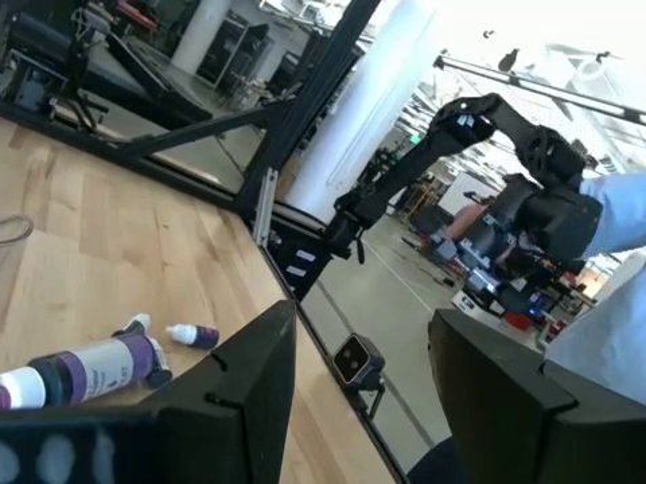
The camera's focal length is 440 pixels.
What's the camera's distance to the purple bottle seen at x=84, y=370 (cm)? approx. 26.9 cm
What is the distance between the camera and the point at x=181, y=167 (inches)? approx. 30.6 in
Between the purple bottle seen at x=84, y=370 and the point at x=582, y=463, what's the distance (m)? approx. 0.285 m
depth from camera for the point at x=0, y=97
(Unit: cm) approx. 59.4 cm
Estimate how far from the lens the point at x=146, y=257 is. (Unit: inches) approx. 20.1 in
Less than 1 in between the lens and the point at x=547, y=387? no
